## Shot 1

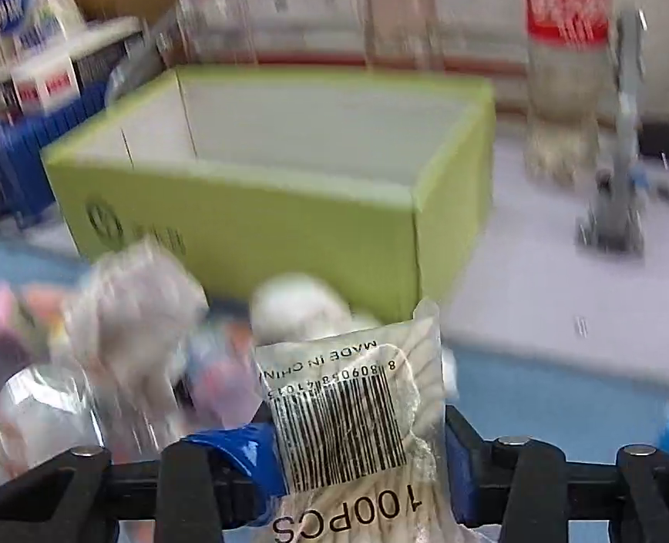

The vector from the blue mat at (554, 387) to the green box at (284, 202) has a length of 17.2 cm.
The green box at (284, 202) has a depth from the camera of 29.0 cm.
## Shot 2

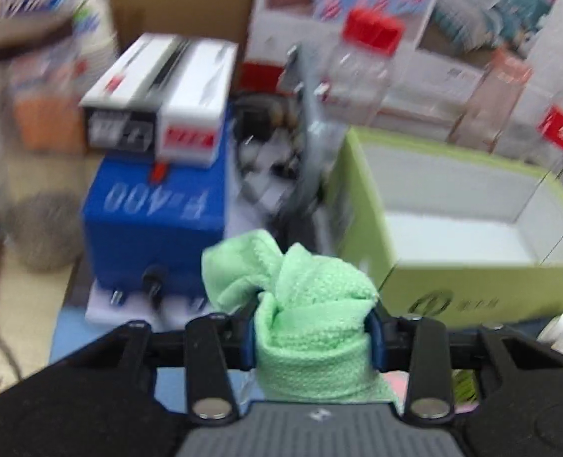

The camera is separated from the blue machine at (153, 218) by 21.8 cm.
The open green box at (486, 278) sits 24.2 cm from the camera.
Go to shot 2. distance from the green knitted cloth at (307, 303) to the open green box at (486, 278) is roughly 18.6 cm
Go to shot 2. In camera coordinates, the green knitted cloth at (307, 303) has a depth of 12.2 cm.
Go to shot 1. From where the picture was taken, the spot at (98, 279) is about 25.4 cm away.
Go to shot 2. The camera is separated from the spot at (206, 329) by 9.4 cm.
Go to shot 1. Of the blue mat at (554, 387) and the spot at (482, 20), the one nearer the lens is the blue mat at (554, 387).
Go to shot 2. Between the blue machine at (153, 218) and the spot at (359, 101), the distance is 22.9 cm.
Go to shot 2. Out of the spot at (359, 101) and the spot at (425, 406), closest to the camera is the spot at (425, 406).
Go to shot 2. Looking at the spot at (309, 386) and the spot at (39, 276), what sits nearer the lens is the spot at (309, 386).
